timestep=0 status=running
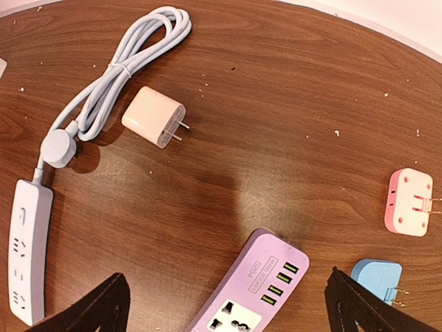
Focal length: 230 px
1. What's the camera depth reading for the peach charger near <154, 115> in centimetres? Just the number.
19.1
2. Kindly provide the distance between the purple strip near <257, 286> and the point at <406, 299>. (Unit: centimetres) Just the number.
18.7
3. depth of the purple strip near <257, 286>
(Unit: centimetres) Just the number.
16.2
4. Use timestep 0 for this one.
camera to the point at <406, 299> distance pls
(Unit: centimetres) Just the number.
17.6
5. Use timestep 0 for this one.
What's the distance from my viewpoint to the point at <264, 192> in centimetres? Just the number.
20.4
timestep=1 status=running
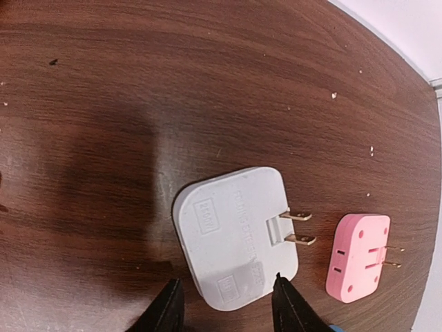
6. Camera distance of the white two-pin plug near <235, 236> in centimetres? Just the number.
10.1
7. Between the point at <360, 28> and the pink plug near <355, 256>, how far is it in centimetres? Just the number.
20.5
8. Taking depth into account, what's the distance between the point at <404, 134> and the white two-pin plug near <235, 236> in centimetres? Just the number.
21.3
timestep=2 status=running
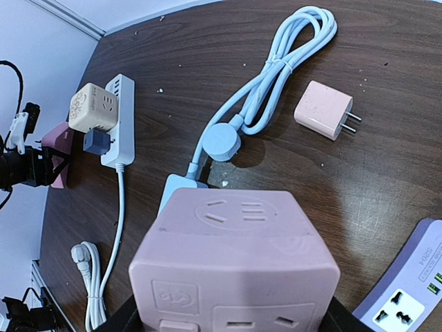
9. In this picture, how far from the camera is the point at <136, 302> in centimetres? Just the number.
6.4
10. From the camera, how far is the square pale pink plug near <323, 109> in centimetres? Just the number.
18.9
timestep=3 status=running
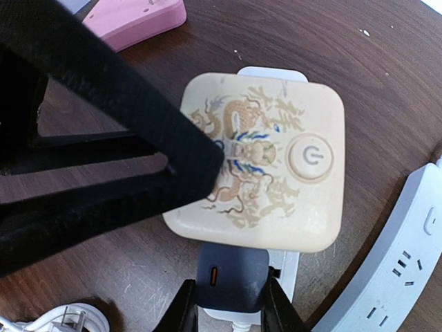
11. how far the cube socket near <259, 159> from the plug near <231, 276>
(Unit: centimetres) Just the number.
4.7
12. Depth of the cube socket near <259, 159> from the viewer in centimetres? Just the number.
6.8
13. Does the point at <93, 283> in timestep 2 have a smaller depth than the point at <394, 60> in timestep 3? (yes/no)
no
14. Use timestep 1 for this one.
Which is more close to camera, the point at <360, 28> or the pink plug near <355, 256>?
pink plug near <355, 256>
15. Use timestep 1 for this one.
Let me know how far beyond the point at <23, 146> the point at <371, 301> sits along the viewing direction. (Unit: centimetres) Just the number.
8.7
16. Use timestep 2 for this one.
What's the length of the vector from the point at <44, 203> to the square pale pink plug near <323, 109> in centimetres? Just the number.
67.8
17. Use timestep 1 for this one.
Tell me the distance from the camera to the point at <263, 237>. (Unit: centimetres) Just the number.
10.6
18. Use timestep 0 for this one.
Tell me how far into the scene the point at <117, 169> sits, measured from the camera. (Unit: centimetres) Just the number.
21.3
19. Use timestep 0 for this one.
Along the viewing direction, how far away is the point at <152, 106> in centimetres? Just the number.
19.2
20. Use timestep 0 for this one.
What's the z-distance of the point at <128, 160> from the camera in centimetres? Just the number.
21.4
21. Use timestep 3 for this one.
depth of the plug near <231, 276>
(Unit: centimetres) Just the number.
8.3
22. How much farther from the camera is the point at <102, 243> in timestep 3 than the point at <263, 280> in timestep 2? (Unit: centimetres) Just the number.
10.4
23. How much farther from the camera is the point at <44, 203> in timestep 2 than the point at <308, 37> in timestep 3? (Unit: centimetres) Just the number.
31.3
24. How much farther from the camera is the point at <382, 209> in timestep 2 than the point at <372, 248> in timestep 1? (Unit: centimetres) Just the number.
3.0
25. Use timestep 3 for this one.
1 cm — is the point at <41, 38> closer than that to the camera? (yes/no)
no
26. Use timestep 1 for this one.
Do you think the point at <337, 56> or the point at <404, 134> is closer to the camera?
point at <337, 56>
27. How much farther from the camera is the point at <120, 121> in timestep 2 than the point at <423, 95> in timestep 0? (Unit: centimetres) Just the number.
11.5
